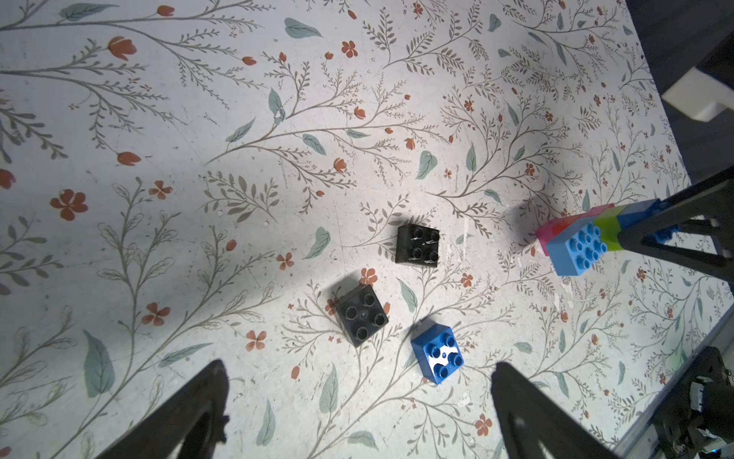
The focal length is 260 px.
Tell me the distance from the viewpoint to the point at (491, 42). Estimated at 32.2 cm.
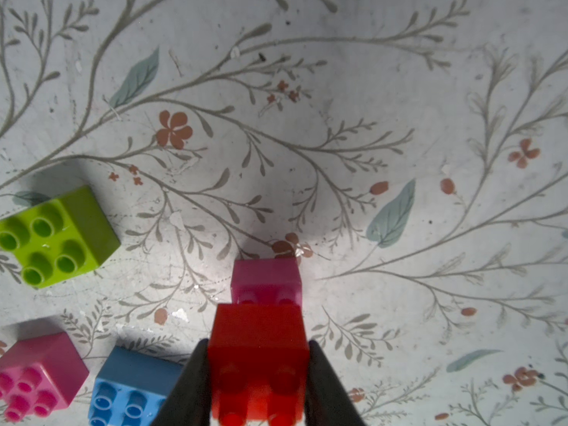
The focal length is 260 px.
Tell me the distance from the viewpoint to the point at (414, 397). Estimated at 17.2 cm.
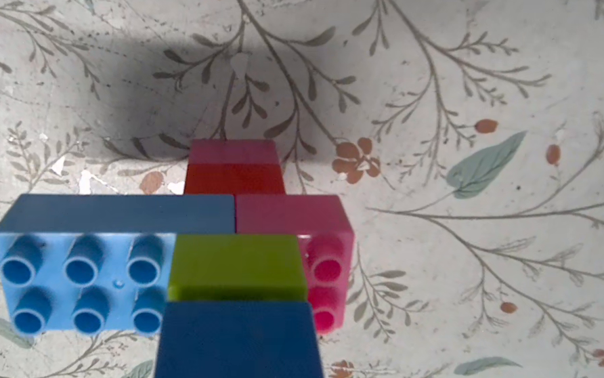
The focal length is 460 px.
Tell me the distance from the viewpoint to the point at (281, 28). Estimated at 15.3 cm.
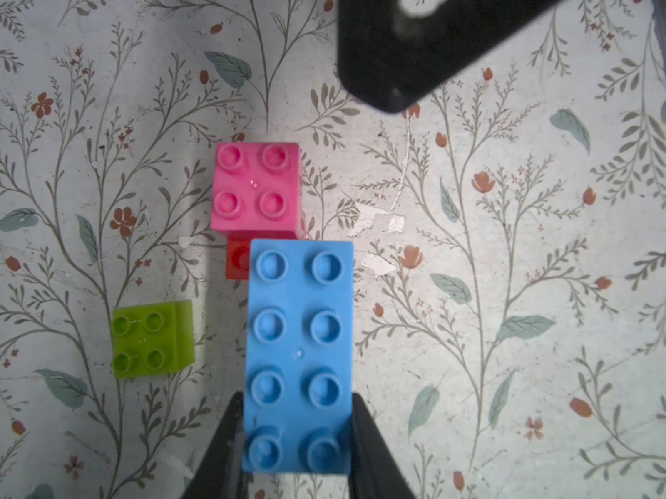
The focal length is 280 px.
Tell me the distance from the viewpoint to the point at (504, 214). Estimated at 16.3 cm.
